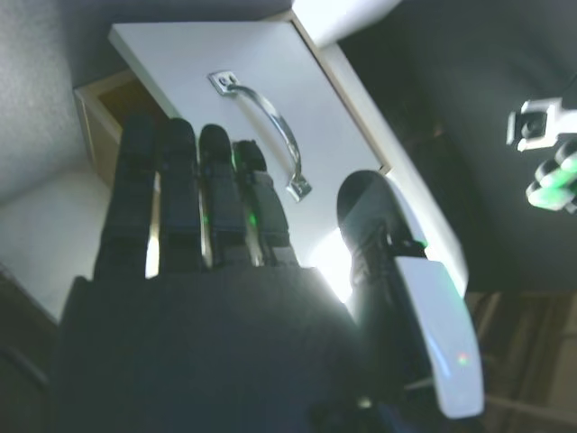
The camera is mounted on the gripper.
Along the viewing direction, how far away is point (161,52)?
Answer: It's 22.3 centimeters away.
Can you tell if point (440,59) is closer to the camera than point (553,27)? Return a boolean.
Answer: False
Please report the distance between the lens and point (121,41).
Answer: The camera is 20.2 centimeters from point (121,41).
